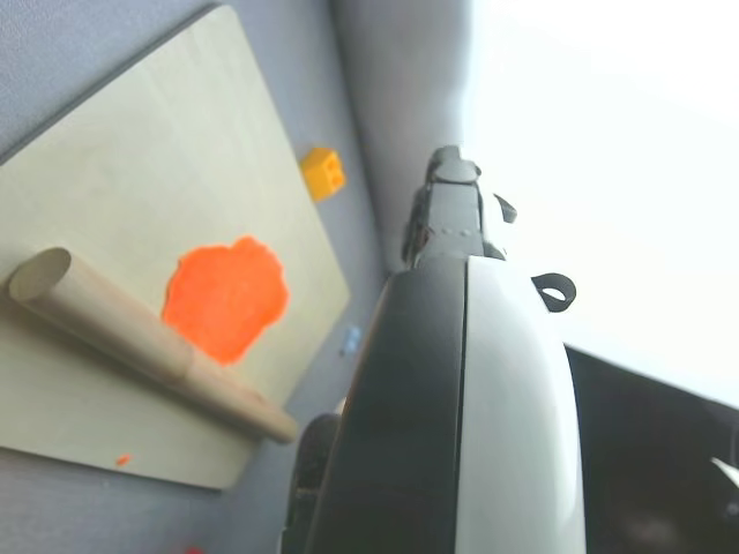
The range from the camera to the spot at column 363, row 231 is 0.423 m.
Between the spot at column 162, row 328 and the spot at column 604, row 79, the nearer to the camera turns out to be the spot at column 162, row 328.
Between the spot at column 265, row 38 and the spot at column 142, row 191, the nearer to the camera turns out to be the spot at column 142, row 191.
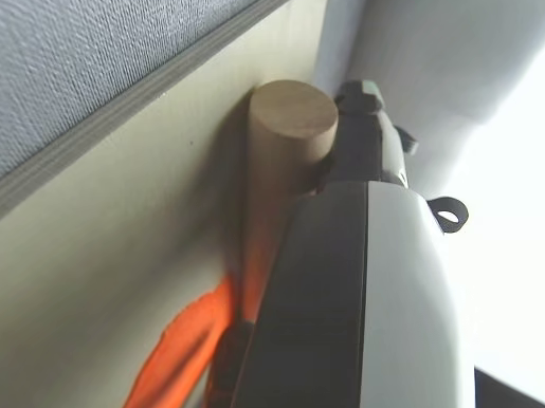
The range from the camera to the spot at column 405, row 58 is 0.209 m.
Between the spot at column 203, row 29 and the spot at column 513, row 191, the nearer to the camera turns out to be the spot at column 203, row 29.
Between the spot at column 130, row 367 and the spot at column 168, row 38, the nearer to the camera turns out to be the spot at column 168, row 38.
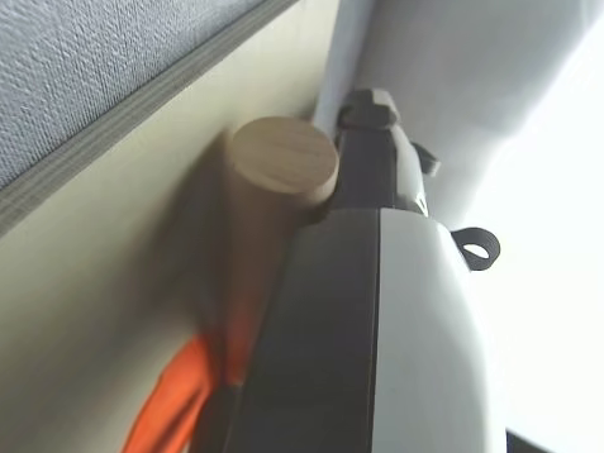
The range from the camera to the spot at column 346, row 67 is 0.217 m.
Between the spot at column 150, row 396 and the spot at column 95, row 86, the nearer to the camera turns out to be the spot at column 95, row 86.
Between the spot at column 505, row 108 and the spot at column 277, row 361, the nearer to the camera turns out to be the spot at column 277, row 361.
